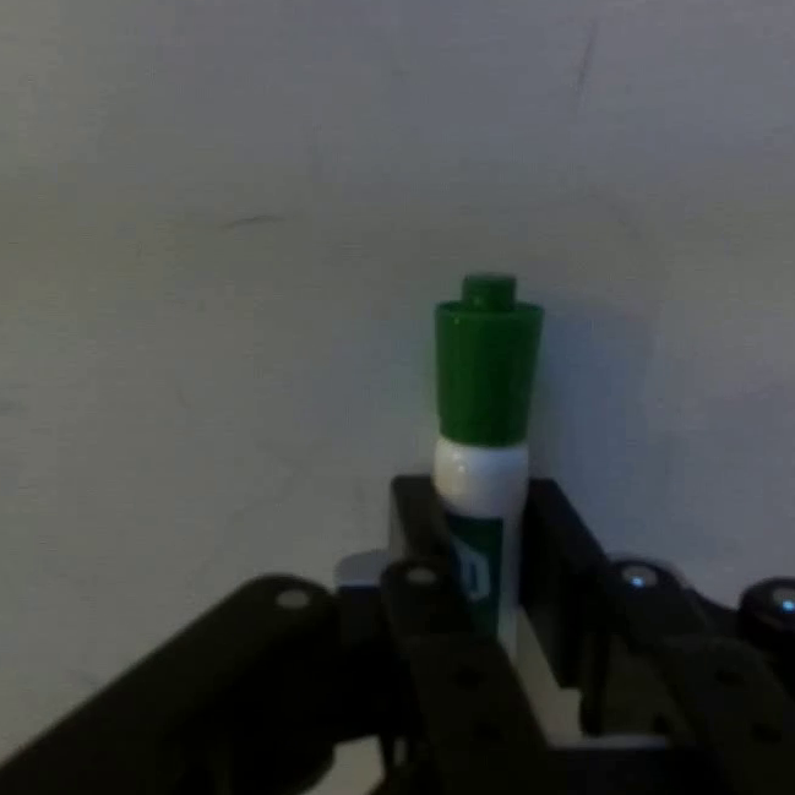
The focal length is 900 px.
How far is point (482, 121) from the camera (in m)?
0.155
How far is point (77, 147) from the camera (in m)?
0.158
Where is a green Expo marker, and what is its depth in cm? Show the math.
Location: (489, 326)
Edges: (434, 459), (528, 467)
Size in the image = √((528 − 434)² + (467 − 459)²) = 94 px
True size ≈ 1.6 cm
Depth = focal length × true size / size in the image = 900 × 1.6 / 94 = 15.3 cm
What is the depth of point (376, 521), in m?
0.175
